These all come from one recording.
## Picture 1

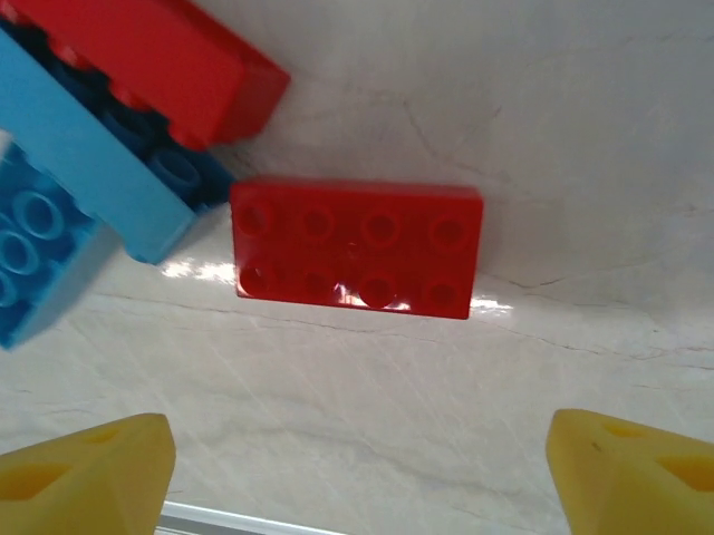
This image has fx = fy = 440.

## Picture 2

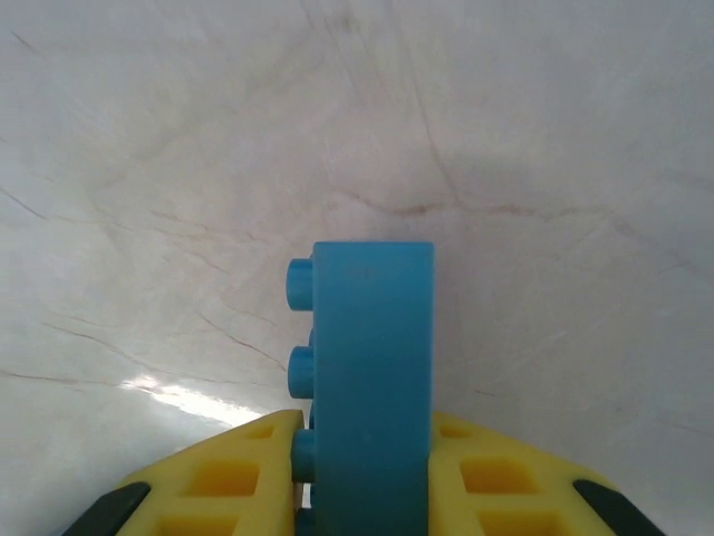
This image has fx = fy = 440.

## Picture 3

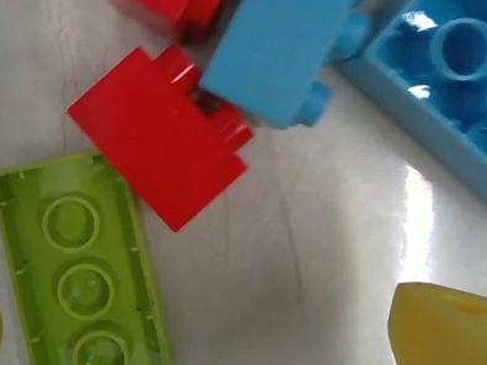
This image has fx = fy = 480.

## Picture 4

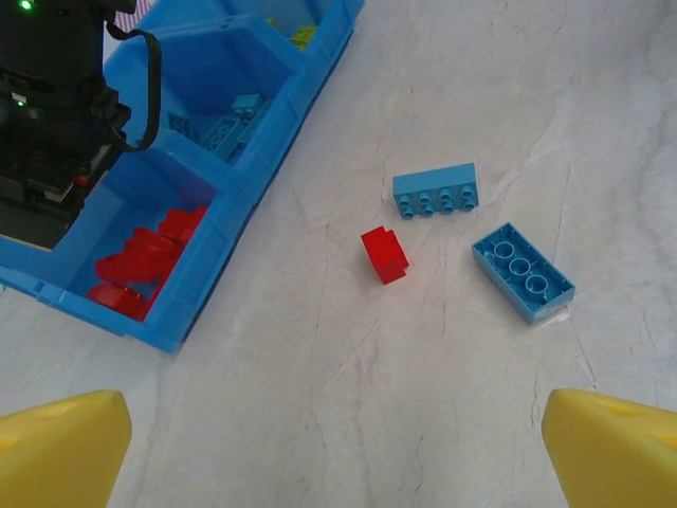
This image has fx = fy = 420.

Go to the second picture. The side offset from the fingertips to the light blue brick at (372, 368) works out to 0.2 cm right.
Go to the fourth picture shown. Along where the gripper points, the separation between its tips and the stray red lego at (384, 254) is 20.9 cm.
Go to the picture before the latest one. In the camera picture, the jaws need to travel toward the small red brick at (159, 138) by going up.
